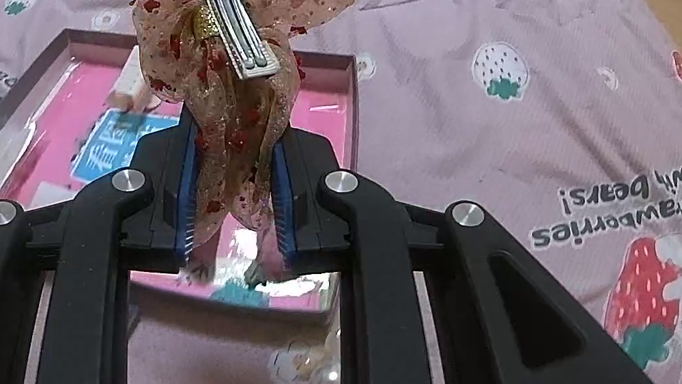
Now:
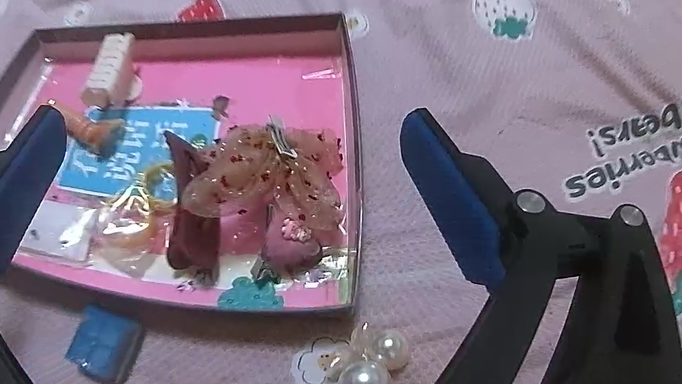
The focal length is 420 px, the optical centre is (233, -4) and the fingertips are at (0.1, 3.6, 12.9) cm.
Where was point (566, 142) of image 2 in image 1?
[538, 197]
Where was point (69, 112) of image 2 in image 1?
[90, 110]
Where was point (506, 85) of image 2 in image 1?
[491, 139]
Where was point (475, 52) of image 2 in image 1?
[468, 107]
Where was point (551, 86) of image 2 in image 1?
[532, 145]
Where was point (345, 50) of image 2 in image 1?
[352, 90]
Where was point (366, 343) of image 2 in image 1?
[337, 348]
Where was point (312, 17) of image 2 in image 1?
[325, 56]
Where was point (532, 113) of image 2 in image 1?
[511, 167]
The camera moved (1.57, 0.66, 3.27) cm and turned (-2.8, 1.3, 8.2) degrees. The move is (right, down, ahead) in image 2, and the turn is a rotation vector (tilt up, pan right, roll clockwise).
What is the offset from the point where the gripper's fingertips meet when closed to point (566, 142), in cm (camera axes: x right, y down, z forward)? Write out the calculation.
Match in image 1: (538, 197)
Lens distortion: too large to triangulate
Depth by eye ≈ 20.9 cm
Right of the camera ≈ 23.1 cm
Down from the camera ≈ 10.1 cm
From the fingertips = (right, down, depth) - fingertips = (23.1, 10.1, 20.9) - (0.1, 3.6, 12.9) = (23.0, 6.5, 8.0) cm
Between the fingers? no
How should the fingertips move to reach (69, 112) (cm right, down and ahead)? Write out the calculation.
Match in image 1: (90, 110)
Lens distortion: too large to triangulate
Depth by eye ≈ 32.1 cm
Right of the camera ≈ -13.6 cm
Down from the camera ≈ 9.6 cm
From the fingertips = (right, down, depth) - fingertips = (-13.6, 9.6, 32.1) - (0.1, 3.6, 12.9) = (-13.7, 6.0, 19.2) cm
Between the fingers? no
